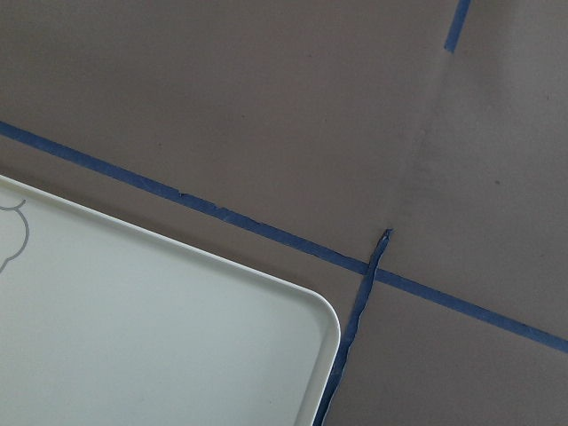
Operator: Between the surface at column 215, row 88 and the surface at column 413, row 59, what's the distance? A rough figure will do. Write numbers in words.
Robot: seven inches
Operator: Please determine how far apart the surface at column 477, row 83 and the surface at column 415, row 362 are. A rough figure will do. Write numbers in words.
Robot: ten inches
Operator: How far does the camera sit from the surface at column 415, row 362? A rough figure will do. Write numbers in words.
Robot: thirteen inches
Operator: what is distance between the surface at column 493, row 101 and the surface at column 458, row 142
A rough figure will do. Write numbers in words.
Robot: two inches
Operator: Checking: how far is the surface at column 413, row 59 from my camera right now? A rough figure will do. Write numbers in words.
Robot: fourteen inches
Operator: Find the distance between the surface at column 26, row 361 and the camera. A rough figure will do. Write numbers in words.
Robot: twelve inches
Operator: How far is the surface at column 215, row 88 from me, looking through this camera? A rough figure will do. Write numbers in words.
Robot: thirteen inches
